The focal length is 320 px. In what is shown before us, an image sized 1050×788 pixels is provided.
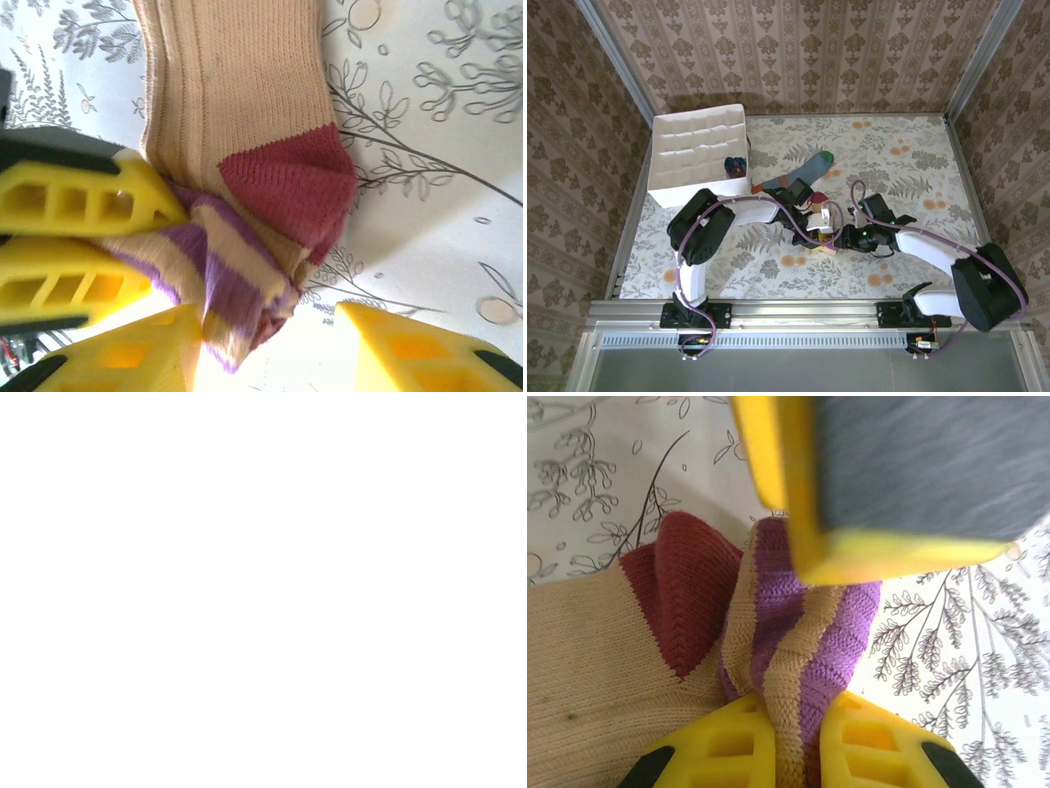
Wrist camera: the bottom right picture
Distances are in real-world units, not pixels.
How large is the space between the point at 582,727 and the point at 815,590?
76 mm

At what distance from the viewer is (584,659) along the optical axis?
3.75 inches

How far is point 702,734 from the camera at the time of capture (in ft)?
0.229

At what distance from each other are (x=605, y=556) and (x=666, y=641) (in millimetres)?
42

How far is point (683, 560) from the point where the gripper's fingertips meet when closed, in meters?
0.057

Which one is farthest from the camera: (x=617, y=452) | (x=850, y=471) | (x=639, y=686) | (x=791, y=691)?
(x=617, y=452)

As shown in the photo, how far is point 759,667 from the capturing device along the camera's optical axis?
81 millimetres

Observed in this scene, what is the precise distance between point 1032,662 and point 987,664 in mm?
24

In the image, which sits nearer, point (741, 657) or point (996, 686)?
point (741, 657)

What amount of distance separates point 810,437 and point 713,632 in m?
0.073

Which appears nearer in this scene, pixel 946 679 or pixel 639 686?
pixel 639 686

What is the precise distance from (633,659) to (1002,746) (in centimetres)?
14.3

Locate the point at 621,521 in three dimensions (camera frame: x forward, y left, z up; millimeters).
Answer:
(116, 62, 26)

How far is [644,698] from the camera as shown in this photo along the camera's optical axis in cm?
9.2

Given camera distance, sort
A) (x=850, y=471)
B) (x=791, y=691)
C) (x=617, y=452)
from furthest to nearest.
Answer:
(x=617, y=452) > (x=791, y=691) > (x=850, y=471)

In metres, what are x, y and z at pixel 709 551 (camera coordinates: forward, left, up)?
(0.100, 0.026, 0.013)

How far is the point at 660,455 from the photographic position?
0.126 meters

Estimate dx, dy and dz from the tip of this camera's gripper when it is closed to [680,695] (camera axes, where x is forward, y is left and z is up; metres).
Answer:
(0.000, 0.035, 0.004)

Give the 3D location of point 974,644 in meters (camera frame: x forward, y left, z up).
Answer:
(0.136, -0.079, -0.022)

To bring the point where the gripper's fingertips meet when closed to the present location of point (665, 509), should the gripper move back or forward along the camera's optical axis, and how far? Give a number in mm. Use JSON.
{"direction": "forward", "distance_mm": 27}

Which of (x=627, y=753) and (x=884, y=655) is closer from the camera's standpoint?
(x=627, y=753)

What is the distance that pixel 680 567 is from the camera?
3.81 inches

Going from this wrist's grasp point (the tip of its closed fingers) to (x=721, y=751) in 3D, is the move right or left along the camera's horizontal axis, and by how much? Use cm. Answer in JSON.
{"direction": "left", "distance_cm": 1.7}

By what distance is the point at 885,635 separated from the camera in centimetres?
12.7

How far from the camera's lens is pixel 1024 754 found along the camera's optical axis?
0.419 ft

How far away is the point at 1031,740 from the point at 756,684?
0.125 metres

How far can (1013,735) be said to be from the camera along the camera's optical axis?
129 millimetres
